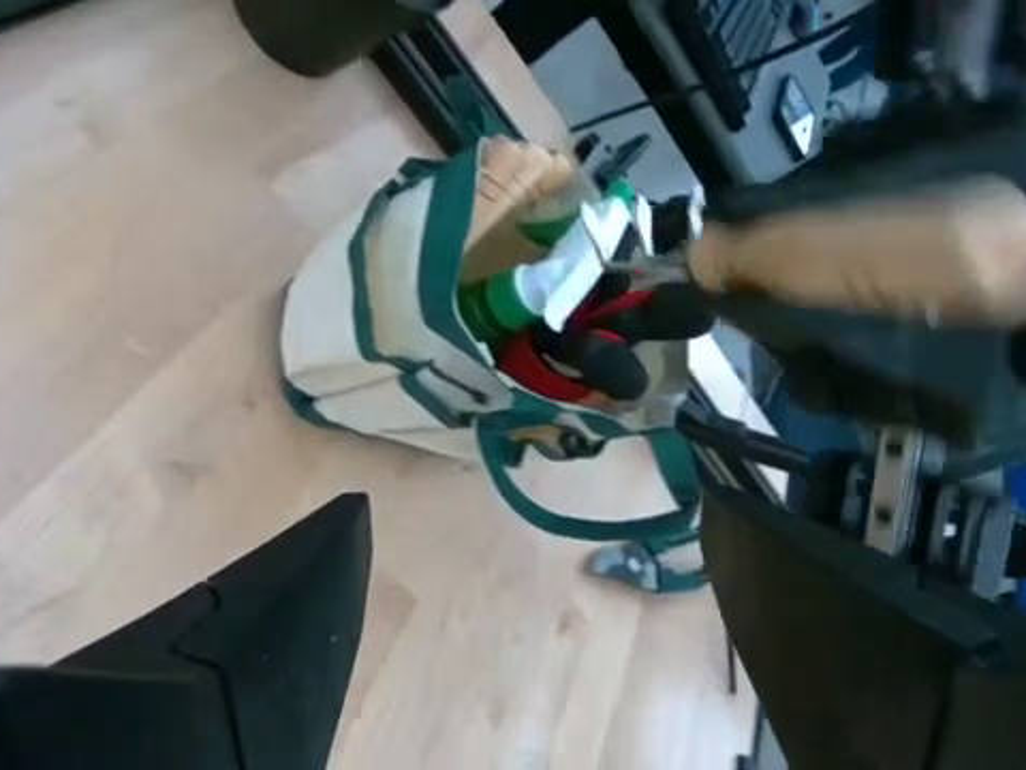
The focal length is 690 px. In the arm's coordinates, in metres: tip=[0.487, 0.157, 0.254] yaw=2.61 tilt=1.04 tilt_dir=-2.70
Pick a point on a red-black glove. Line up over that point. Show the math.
Red-black glove: at (552, 366)
Going straight down, the gripper lands at: (64, 636)
Error right in the image ≈ 0.151 m
Error up in the image ≈ 0.125 m
Image right, in the arm's axes = (cos(yaw), sin(yaw)) = (cos(2.61), sin(2.61)) = (-0.862, 0.507)
Image up, in the arm's axes = (-sin(yaw), cos(yaw)) = (-0.507, -0.862)
Move = error right · image right + error up · image up = 0.151 · (-0.862, 0.507) + 0.125 · (-0.507, -0.862) = (-0.194, -0.031) m
Target = tip + move = (0.487, 0.157) + (-0.194, -0.031) = (0.293, 0.126) m
Distance to move = √((-0.194)² + (-0.031)²) = 0.196 m
Lined up already (within 0.02 m)? 0.196 ≥ 0.02, so no
